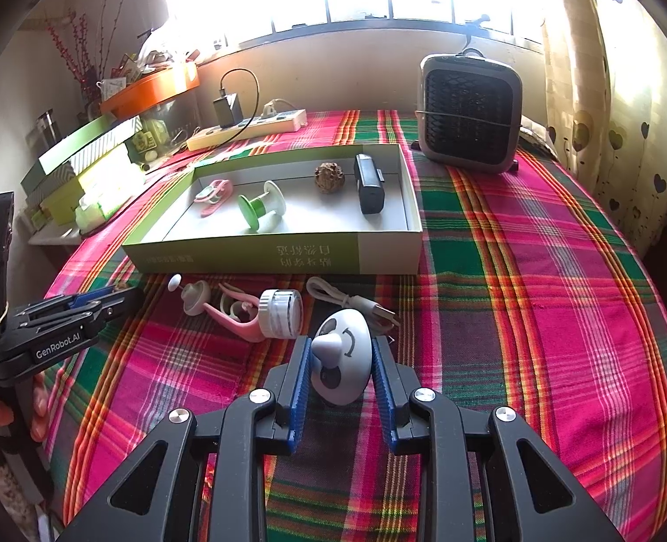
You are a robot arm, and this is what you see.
**Taking the spot at pixel x=403, y=260 as the reference, how far behind it is the spot at pixel x=365, y=198 in depth? No need to be exact.**
about 49 mm

**quick q: the spot at pixel x=143, y=215 under 150 mm from the cam? Return a boolean.**
false

**What's the camera's distance to the spot at pixel x=387, y=160? No need to be exact.**
about 255 mm

**Which is at a greater distance from the camera, the spot at pixel x=349, y=86 or the spot at pixel x=529, y=380?**
the spot at pixel x=349, y=86

**Less than 470 mm between the lens and the spot at pixel x=365, y=210? Return a boolean.**
true

**Can you estimate how far the spot at pixel x=365, y=198 is from the spot at pixel x=529, y=380? No need to be exact.**
about 174 mm

